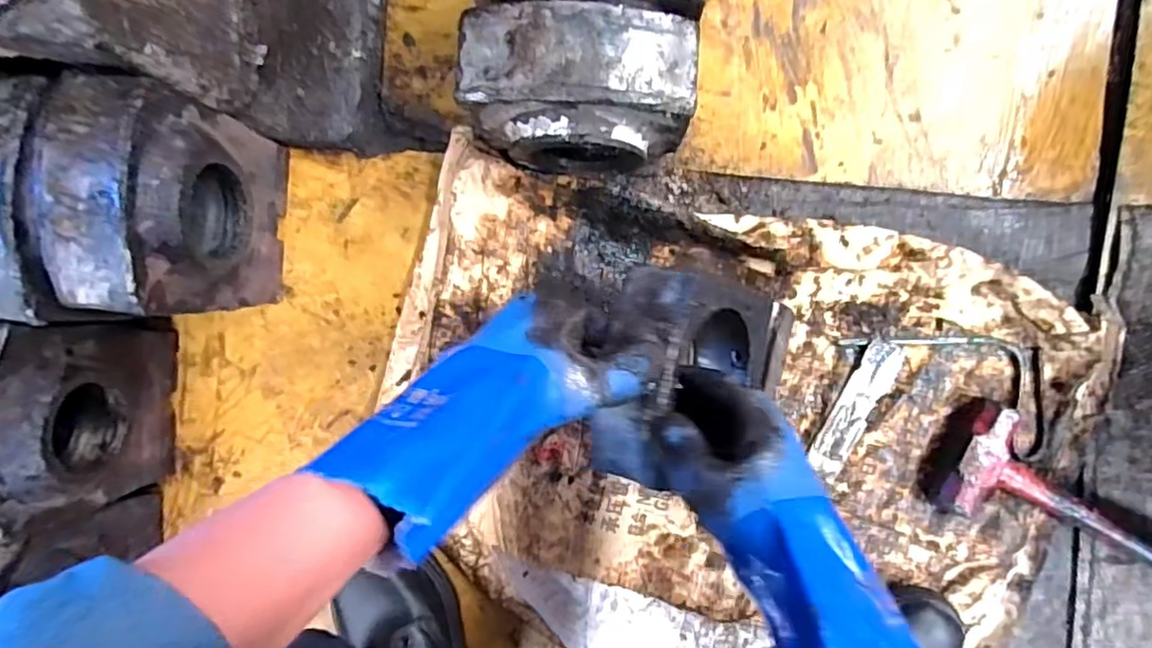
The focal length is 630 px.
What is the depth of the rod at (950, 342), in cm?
57.2
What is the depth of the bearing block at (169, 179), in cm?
47.9
